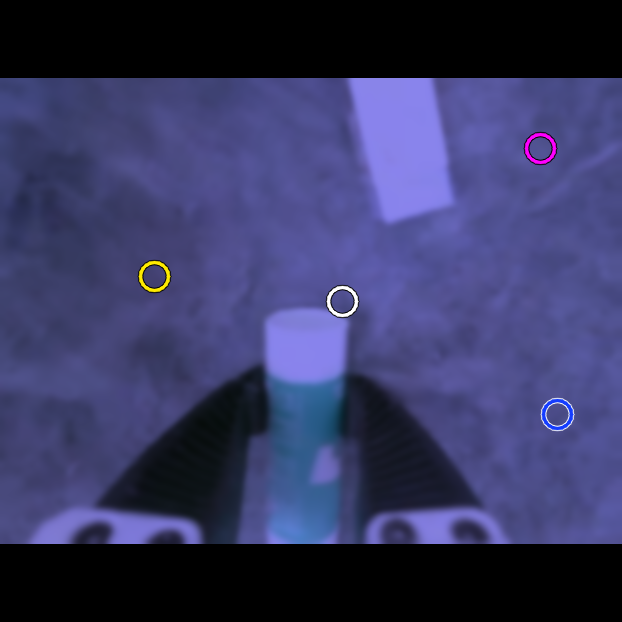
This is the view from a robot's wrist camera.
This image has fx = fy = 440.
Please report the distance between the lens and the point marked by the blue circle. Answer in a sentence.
I'd estimate 0.128 m.
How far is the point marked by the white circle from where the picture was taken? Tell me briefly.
Roughly 0.116 m from the viewpoint.
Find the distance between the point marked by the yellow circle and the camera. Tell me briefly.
Somewhere near 0.112 m.
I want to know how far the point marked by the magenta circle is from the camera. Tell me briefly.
Approximately 0.108 m.
